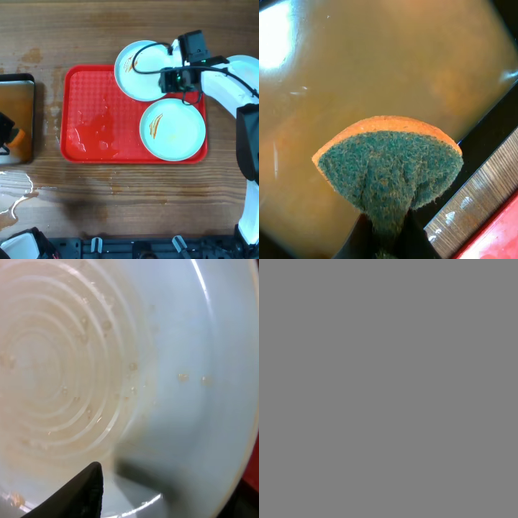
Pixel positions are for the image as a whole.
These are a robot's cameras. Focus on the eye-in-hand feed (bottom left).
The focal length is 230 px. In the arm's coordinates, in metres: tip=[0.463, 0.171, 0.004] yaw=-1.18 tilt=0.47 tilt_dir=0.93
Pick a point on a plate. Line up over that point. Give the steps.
Plate: pixel (110, 367)
Going straight down, the gripper lands at: (159, 470)
Offset right in the picture ≈ -0.022 m
Offset up in the picture ≈ 0.044 m
Picture right, in the arm's axes = (cos(yaw), sin(yaw)) = (cos(-1.18), sin(-1.18)) = (0.381, -0.925)
Picture up, in the arm's axes = (-sin(yaw), cos(yaw)) = (0.925, 0.381)
Move = offset right * picture right + offset up * picture up = -0.022 * (0.381, -0.925) + 0.044 * (0.925, 0.381) = (0.032, 0.037) m
Target = tip + move = (0.463, 0.171) + (0.032, 0.037) = (0.495, 0.208) m
Length of the move = sqrt(0.032^2 + 0.037^2) = 0.049 m
Lined up before moving (within 0.02 m)? 0.049 >= 0.02, so no
